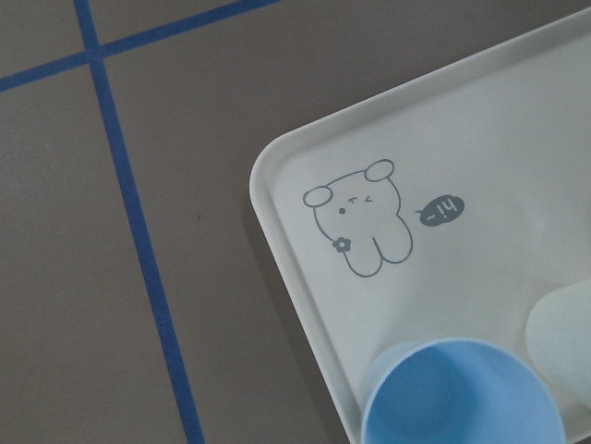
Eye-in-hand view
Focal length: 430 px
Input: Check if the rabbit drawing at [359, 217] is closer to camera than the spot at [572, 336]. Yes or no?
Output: No.
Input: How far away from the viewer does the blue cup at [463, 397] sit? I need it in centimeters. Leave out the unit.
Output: 23.5
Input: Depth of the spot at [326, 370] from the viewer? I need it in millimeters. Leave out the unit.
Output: 239
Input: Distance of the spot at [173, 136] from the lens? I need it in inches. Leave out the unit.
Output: 10.9
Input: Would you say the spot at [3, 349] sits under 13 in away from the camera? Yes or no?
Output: Yes.
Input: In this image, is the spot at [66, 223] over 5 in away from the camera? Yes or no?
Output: Yes.
